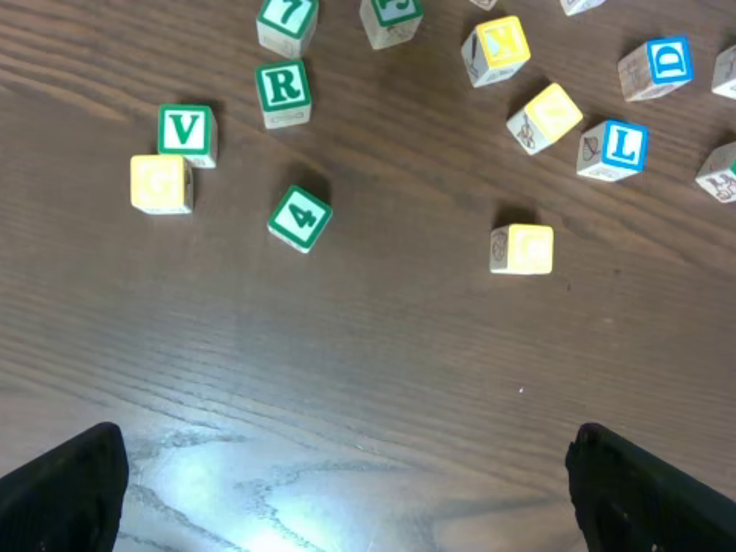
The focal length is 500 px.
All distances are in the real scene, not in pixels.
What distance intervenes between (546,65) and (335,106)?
0.509ft

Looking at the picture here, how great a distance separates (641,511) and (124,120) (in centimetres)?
33.8

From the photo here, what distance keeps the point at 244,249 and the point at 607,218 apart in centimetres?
25.5

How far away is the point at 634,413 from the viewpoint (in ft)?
1.18

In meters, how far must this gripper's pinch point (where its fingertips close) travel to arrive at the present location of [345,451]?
0.25

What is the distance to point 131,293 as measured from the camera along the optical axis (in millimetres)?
310

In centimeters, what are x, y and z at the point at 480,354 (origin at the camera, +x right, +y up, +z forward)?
(7.6, -5.4, 34.4)

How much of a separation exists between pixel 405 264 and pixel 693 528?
10.93 inches

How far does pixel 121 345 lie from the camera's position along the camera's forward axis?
0.31 meters

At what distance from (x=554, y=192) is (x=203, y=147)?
0.24 metres

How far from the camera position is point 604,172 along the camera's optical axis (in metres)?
0.35

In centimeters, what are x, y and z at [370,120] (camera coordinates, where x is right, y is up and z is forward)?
(0.1, 10.5, 33.8)

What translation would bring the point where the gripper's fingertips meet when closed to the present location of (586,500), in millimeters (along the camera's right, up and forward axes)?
(44, -6, -6)

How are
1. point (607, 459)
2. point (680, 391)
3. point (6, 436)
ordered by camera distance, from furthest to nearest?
point (680, 391) > point (6, 436) > point (607, 459)

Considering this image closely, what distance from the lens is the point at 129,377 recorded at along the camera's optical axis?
30.8 cm

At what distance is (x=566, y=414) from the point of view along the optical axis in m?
0.35

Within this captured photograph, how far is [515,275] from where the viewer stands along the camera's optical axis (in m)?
0.35

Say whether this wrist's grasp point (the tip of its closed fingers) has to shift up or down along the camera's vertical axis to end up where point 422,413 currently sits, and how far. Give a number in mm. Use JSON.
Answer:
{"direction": "down", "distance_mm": 58}

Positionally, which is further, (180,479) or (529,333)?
(529,333)

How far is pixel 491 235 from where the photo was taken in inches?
13.67

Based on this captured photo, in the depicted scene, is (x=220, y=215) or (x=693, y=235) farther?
(x=693, y=235)

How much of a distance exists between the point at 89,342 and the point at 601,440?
307 mm

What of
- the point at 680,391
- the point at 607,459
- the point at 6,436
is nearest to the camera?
the point at 607,459

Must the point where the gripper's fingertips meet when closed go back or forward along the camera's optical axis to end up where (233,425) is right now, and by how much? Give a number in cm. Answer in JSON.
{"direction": "forward", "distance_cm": 22.2}

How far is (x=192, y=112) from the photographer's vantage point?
290 mm

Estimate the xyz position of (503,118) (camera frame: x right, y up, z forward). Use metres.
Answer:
(0.094, 0.110, 0.352)

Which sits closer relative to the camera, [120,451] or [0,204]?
[120,451]
